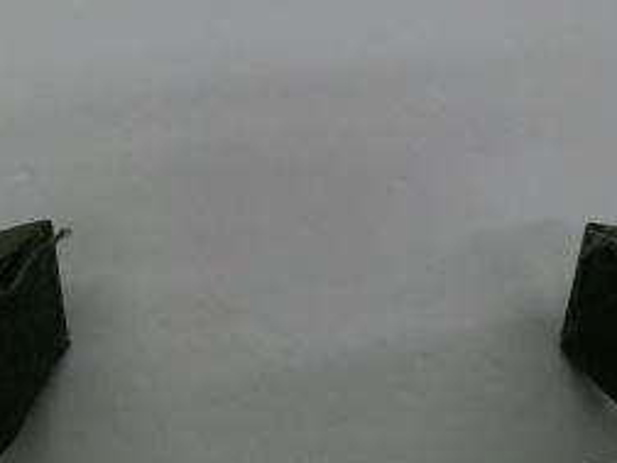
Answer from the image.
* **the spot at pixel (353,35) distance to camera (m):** 0.136
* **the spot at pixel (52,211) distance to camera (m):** 0.108
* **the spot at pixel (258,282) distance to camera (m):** 0.104
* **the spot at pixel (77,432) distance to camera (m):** 0.090
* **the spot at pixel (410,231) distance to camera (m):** 0.111
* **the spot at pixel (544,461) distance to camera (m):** 0.092
